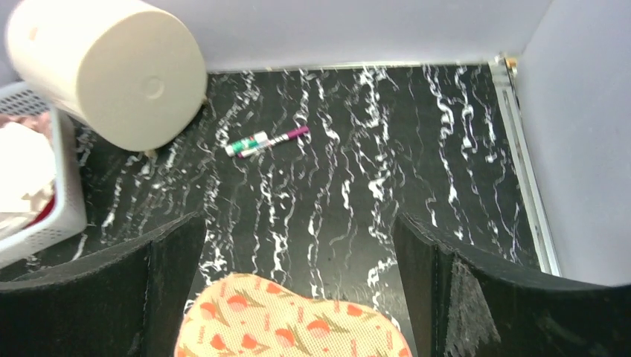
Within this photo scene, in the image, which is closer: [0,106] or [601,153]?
[601,153]

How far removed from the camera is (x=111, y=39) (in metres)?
0.44

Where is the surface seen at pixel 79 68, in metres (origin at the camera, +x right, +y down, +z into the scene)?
(-0.316, -0.151, 0.426)

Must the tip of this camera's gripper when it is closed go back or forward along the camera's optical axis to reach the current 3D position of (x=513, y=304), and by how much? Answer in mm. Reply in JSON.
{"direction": "back", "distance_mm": 85}

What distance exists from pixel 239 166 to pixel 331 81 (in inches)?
10.38

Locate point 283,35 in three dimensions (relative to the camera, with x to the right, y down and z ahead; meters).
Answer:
(-0.067, -0.301, 0.659)

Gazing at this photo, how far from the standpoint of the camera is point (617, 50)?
1.348 ft

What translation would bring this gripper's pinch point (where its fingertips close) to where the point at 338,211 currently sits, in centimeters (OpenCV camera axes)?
(4.6, 3.3, 39.1)

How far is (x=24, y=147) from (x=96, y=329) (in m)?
0.68

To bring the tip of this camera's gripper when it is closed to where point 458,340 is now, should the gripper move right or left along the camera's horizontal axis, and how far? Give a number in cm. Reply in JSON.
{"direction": "right", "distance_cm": 4.7}

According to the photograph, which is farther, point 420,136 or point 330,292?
point 420,136

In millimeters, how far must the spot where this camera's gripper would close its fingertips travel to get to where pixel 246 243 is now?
405

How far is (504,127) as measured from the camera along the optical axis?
0.58 meters

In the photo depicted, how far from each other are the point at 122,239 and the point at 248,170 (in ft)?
0.81

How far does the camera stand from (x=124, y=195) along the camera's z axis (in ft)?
1.96

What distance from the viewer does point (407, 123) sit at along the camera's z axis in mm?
609

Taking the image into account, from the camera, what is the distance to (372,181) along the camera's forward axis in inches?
22.03

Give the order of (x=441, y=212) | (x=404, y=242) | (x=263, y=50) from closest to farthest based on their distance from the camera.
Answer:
(x=404, y=242) → (x=441, y=212) → (x=263, y=50)

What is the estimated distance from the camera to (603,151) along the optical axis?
0.43 metres

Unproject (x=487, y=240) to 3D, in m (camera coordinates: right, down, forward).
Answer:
(0.264, 0.091, 0.495)

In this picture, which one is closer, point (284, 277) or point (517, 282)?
point (517, 282)

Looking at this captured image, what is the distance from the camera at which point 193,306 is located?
0.46 meters

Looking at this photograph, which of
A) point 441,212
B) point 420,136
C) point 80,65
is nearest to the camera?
point 80,65

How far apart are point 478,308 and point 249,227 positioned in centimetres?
49.3

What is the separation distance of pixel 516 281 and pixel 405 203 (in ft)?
1.58

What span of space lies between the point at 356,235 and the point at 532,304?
1.530 ft

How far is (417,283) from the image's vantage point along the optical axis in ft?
0.39
